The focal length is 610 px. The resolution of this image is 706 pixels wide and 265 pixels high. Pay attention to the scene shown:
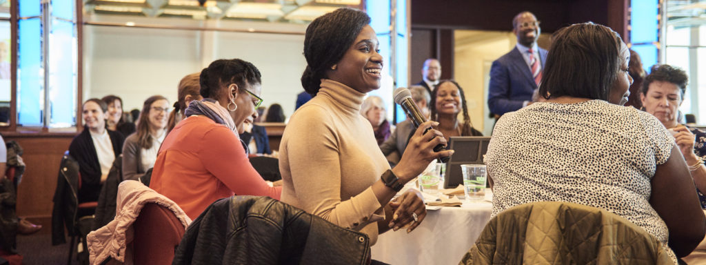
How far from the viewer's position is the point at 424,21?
925 centimetres

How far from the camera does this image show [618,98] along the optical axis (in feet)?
6.08

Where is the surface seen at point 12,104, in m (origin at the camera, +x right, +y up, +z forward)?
(-3.64, 0.30, 6.52)

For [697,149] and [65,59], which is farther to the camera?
[65,59]

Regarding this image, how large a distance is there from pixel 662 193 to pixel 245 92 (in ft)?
5.33

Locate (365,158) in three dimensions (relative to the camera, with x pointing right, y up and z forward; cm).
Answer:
(3, -7, 161)

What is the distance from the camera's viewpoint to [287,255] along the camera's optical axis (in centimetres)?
126

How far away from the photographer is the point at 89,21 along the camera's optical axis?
9.27m

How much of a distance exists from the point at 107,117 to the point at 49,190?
4.48ft

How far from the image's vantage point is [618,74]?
1809 millimetres

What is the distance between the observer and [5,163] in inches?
173

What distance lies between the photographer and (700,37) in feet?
28.1

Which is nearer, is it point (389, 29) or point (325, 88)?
point (325, 88)

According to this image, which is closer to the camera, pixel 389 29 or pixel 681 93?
pixel 681 93

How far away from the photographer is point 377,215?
1.54 metres

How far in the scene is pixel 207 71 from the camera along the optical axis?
2.56 metres

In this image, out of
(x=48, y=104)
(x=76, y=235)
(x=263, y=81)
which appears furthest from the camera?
(x=263, y=81)

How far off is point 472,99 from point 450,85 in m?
6.07

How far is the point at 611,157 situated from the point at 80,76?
665cm

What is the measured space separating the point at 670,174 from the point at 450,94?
110 inches

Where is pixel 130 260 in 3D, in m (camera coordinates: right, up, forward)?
(-0.72, -0.41, 1.97)

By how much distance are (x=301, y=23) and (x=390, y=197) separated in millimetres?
8680

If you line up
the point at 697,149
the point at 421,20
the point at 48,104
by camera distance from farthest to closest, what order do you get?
the point at 421,20 > the point at 48,104 > the point at 697,149
